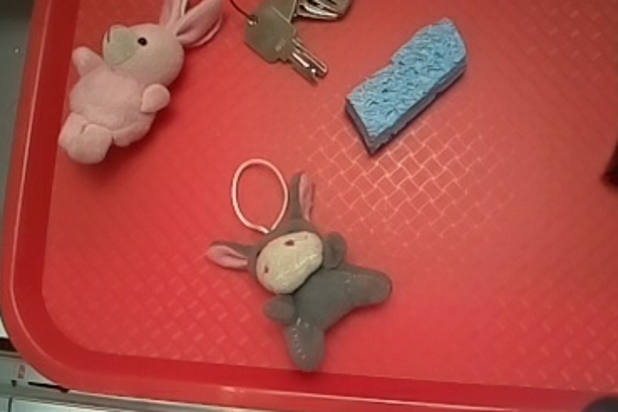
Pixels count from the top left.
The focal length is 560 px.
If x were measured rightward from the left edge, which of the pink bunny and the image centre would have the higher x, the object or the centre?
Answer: The centre
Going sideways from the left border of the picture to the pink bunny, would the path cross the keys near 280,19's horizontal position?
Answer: No
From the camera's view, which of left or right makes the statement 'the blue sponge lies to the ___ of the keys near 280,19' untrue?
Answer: Left
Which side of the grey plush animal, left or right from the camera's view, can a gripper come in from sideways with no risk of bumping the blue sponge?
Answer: Left
